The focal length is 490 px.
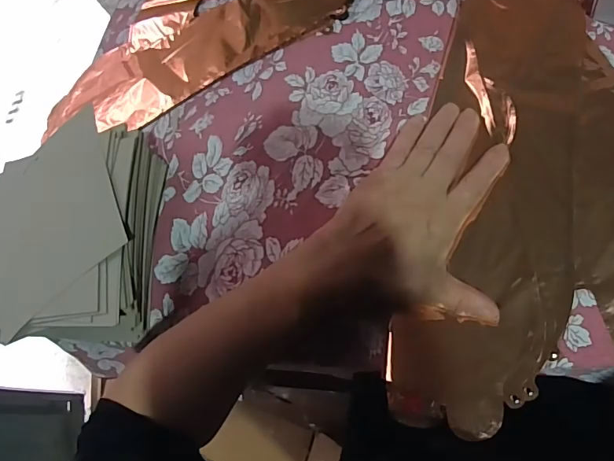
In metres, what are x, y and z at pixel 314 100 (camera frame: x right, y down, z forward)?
(0.003, -0.118, 0.434)

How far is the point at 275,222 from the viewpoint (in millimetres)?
411

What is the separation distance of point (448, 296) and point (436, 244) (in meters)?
0.039

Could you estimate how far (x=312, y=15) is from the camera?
0.462 meters

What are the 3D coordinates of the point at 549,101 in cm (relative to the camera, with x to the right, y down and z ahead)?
(20.0, -11.2, 36.2)

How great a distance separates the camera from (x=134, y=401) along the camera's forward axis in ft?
1.000

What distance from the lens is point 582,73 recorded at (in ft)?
1.182

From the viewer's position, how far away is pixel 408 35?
0.425 metres

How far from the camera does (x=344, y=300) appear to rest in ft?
1.129

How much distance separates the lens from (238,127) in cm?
44.9

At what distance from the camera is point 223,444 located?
34.21 inches

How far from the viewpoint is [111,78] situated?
525mm

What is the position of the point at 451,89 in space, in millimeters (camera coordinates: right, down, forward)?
(121, -123, 391)
